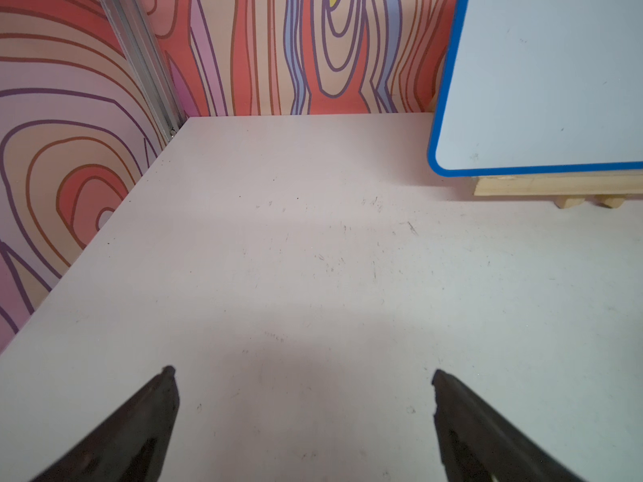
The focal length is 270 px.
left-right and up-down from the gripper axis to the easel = right: 229 millimetres, up: 31 millimetres
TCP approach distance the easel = 132 millimetres
